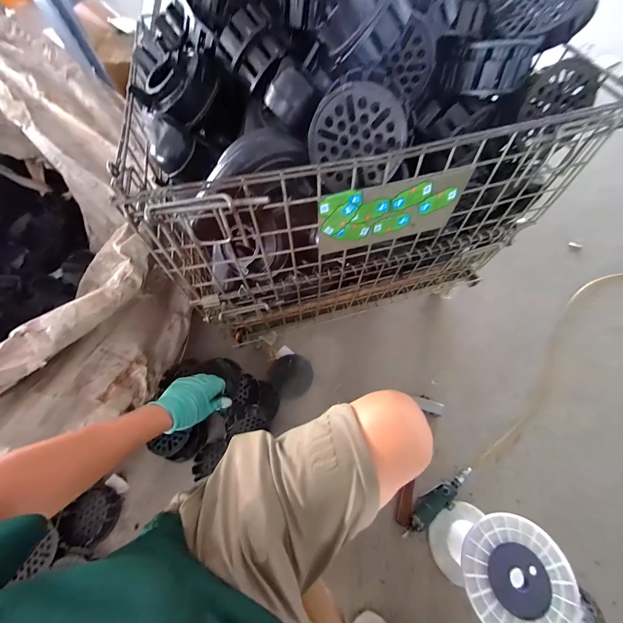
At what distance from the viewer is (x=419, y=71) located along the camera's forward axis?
0.440m

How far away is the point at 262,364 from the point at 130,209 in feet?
2.041

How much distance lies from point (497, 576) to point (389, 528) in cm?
25.3

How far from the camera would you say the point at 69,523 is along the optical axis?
2.254 feet

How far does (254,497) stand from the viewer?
33.8cm

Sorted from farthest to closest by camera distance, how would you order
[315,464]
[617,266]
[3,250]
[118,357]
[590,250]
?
[590,250]
[617,266]
[3,250]
[118,357]
[315,464]

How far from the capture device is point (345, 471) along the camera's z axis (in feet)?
1.080

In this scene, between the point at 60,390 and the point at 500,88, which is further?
the point at 60,390

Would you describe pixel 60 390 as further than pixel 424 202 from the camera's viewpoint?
Yes

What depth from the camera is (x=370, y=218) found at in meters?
0.452

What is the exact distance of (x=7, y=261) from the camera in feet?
2.977

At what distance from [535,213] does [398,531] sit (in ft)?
2.683

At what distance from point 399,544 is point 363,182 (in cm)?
82.9

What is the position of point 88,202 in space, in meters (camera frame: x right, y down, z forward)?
(-0.584, -0.284, 0.721)

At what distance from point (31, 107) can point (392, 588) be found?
55.75 inches

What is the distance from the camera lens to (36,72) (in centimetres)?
63.9

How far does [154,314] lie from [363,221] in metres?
0.579

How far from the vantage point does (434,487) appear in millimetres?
715

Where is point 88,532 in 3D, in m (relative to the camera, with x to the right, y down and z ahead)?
(-0.556, 0.550, 0.677)

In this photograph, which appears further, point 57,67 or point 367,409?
point 57,67

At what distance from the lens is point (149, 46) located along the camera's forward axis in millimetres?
452

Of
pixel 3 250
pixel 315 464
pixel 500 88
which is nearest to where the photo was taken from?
pixel 315 464

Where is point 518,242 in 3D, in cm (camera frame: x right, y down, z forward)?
(74.2, -24.6, 97.5)
